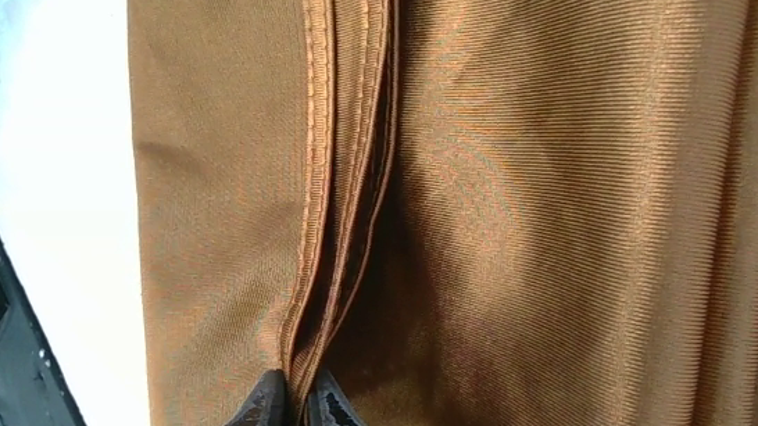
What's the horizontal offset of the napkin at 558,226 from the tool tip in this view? right: 4.9 cm
